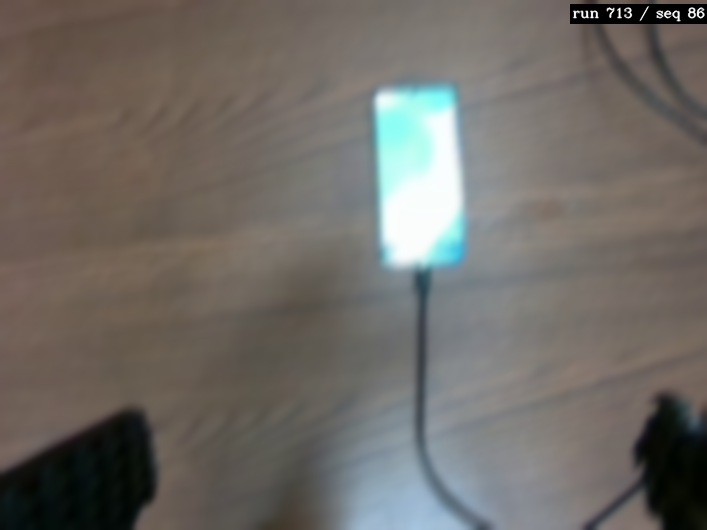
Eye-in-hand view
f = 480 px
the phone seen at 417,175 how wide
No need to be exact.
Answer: The width of the phone seen at 417,175 is 0.08 meters.
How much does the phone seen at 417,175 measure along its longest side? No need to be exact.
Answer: The real-world length of the phone seen at 417,175 comes to approximately 0.16 meters.
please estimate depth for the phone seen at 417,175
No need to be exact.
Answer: The z-distance from the camera to the phone seen at 417,175 is 0.42 meters.
